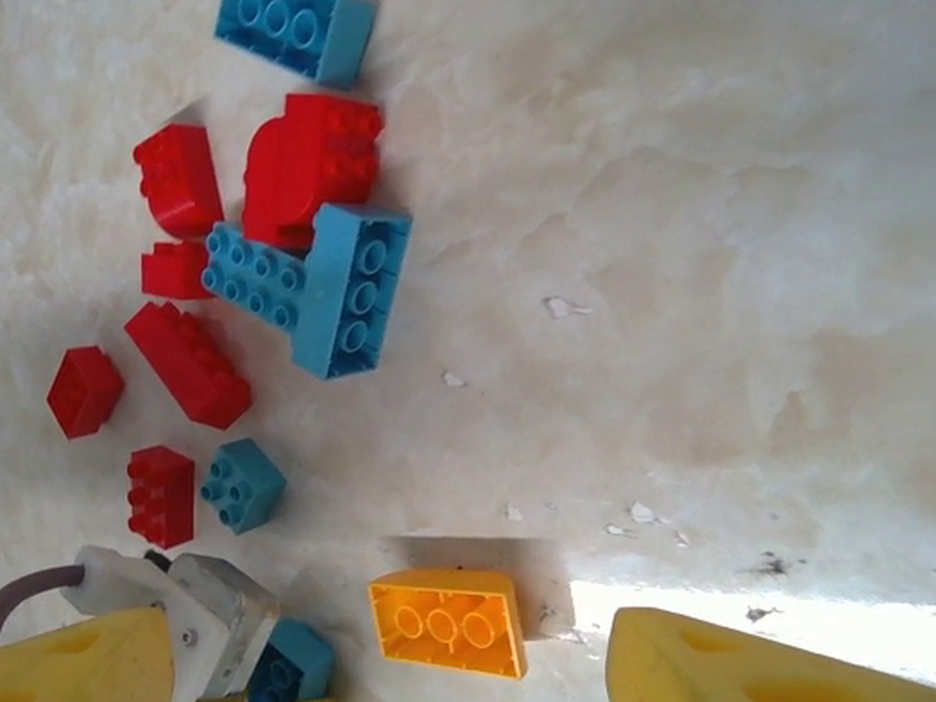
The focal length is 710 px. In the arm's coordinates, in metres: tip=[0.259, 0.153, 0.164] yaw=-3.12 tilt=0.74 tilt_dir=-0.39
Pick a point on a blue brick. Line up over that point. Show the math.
Blue brick: at (244, 486)
Where the gripper would land: (716, 423)
Error right in the image ≈ -0.194 m
Error up in the image ≈ -0.056 m
Image right, in the arm's axes = (cos(yaw), sin(yaw)) = (cos(-3.12), sin(-3.12)) = (-1.000, -0.022)
Image up, in the arm's axes = (-sin(yaw), cos(yaw)) = (0.022, -1.000)
Move = error right × image right + error up × image up = -0.194 × (-1.000, -0.022) + (-0.056) × (0.022, -1.000) = (0.193, 0.060) m
New position = tip + move = (0.259, 0.153) + (0.193, 0.060) = (0.452, 0.213) m
Length of the move = √(0.193² + 0.060²) = 0.202 m
Lined up before moving (within 0.02 m)? 0.202 ≥ 0.02, so no
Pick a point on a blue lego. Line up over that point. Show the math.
Blue lego: at (290, 20)
Where the gripper would land: (716, 423)
Error right in the image ≈ -0.154 m
Error up in the image ≈ 0.137 m
Image right, in the arm's axes = (cos(yaw), sin(yaw)) = (cos(-3.12), sin(-3.12)) = (-1.000, -0.022)
Image up, in the arm's axes = (-sin(yaw), cos(yaw)) = (0.022, -1.000)
Move = error right × image right + error up × image up = -0.154 × (-1.000, -0.022) + 0.137 × (0.022, -1.000) = (0.157, -0.134) m
New position = tip + move = (0.259, 0.153) + (0.157, -0.134) = (0.416, 0.019) m
Length of the move = √(0.157² + (-0.134)²) = 0.206 m
Lined up before moving (within 0.02 m)? 0.206 ≥ 0.02, so no
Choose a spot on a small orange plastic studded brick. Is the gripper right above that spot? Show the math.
Small orange plastic studded brick: at (442, 618)
Where the gripper would land: (716, 423)
Error right in the image ≈ -0.085 m
Error up in the image ≈ -0.084 m
Image right, in the arm's axes = (cos(yaw), sin(yaw)) = (cos(-3.12), sin(-3.12)) = (-1.000, -0.022)
Image up, in the arm's axes = (-sin(yaw), cos(yaw)) = (0.022, -1.000)
Move = error right × image right + error up × image up = -0.085 × (-1.000, -0.022) + (-0.084) × (0.022, -1.000) = (0.083, 0.086) m
New position = tip + move = (0.259, 0.153) + (0.083, 0.086) = (0.342, 0.239) m
Length of the move = √(0.083² + 0.086²) = 0.120 m
Lined up (within 0.02 m)? 0.120 ≥ 0.02, so no
